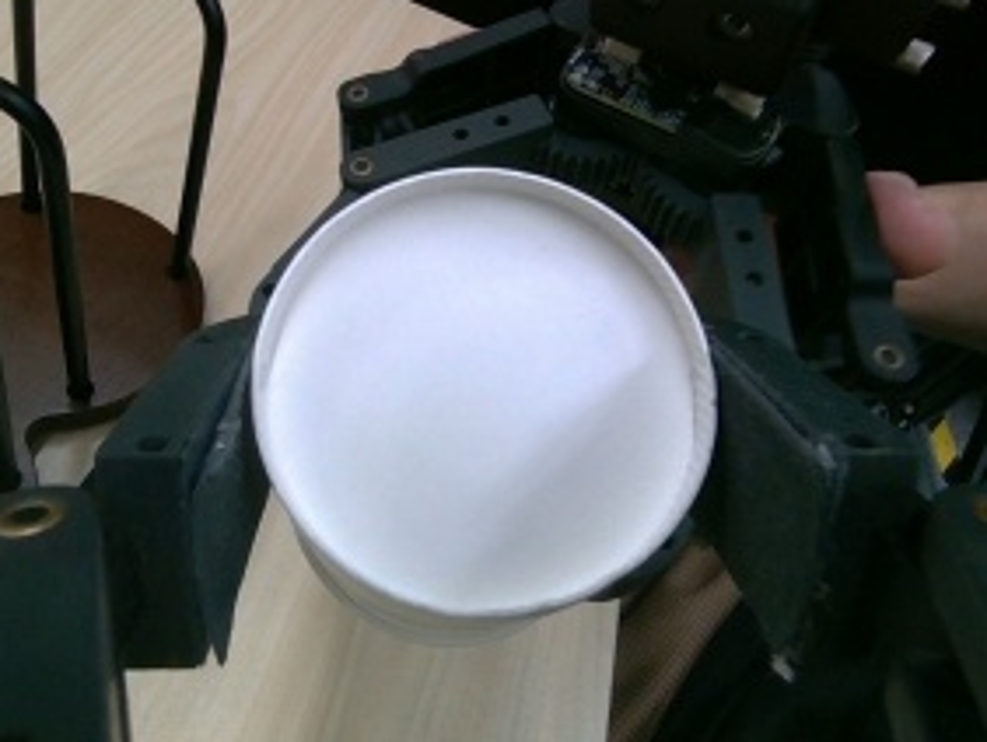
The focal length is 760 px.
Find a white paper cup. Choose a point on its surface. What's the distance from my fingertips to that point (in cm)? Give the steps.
Where the fingertips would meet: at (464, 373), depth ≈ 11.4 cm
White paper cup: at (484, 383), depth ≈ 8.3 cm
Forward = object depth - fingertip depth = 8.3 - 11.4 = -3.1 cm
Right of the fingertips ≈ 0.0 cm
Down from the fingertips ≈ -0.1 cm
Total distance = √(forward² + right² + down²) = √((-3.1)² + 0.0² + (-0.1)²) = 3.1 cm
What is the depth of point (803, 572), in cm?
7.0
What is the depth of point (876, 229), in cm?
14.5
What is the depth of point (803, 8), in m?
0.135
